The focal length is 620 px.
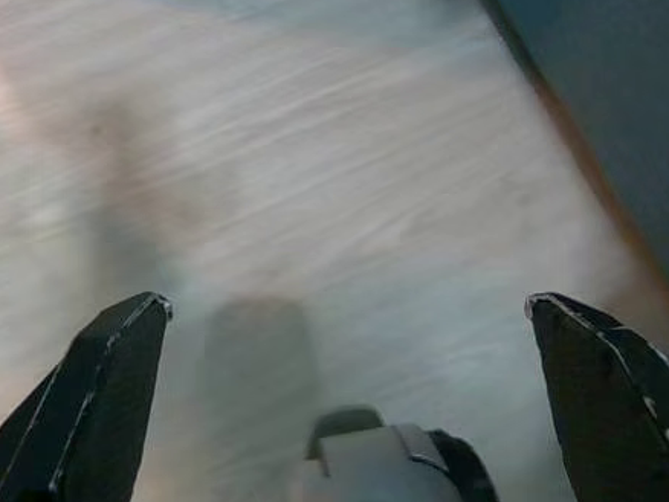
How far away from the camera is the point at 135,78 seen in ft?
1.77

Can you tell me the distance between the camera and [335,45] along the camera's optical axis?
0.57 m

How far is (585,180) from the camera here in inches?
23.00

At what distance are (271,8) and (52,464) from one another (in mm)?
563

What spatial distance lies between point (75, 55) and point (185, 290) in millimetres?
237

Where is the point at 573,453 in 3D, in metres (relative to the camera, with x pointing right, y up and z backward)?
(0.036, -0.030, -0.095)

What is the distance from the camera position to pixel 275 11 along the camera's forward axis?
1.867 ft

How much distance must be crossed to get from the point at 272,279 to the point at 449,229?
0.16 m

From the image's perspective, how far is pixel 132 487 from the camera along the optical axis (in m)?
0.09

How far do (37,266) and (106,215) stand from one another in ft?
0.23

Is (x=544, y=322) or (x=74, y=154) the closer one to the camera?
(x=544, y=322)

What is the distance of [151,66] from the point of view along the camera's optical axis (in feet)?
1.79

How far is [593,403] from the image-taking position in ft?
0.29

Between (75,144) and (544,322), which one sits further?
(75,144)

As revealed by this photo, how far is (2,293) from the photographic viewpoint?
49.5 centimetres

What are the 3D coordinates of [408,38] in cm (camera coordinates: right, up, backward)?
(7.0, 20.3, -58.3)

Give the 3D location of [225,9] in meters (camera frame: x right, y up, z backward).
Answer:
(-0.102, 0.226, -0.563)

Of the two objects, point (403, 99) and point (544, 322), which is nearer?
point (544, 322)

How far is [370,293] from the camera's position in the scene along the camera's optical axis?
532mm

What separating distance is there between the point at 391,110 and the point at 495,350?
0.759 feet
